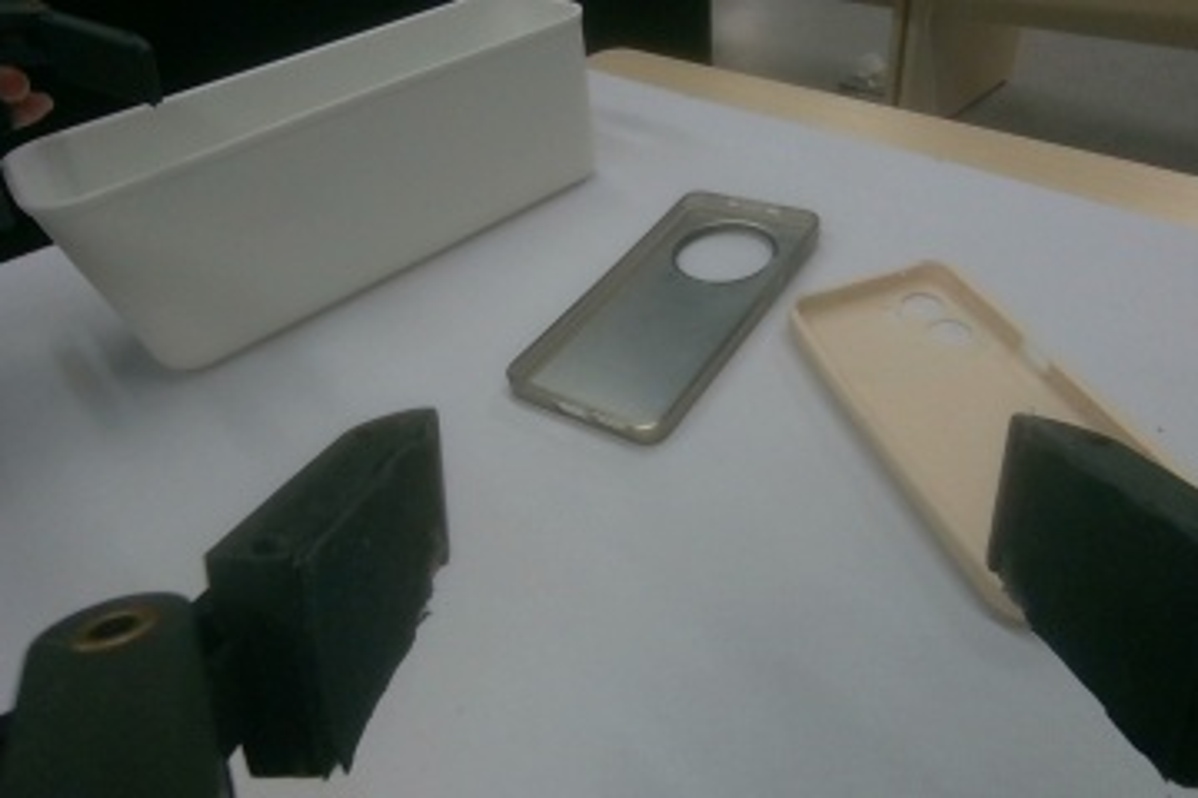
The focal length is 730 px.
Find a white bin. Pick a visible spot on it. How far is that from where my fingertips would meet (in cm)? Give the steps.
Where the fingertips would meet: pixel (708, 441), depth ≈ 11.2 cm
White bin: pixel (234, 204), depth ≈ 31.9 cm
Ahead = object depth - fingertip depth = 31.9 - 11.2 = 20.7 cm
Right of the fingertips ≈ -19.3 cm
Down from the fingertips ≈ -9.3 cm
Distance = √(ahead² + right² + down²) = √(20.7² + (-19.3)² + (-9.3)²) = 29.8 cm
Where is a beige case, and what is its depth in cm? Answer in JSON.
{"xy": [933, 370], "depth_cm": 29.1}
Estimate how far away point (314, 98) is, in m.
0.410
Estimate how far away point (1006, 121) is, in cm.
191.6
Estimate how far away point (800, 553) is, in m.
0.237
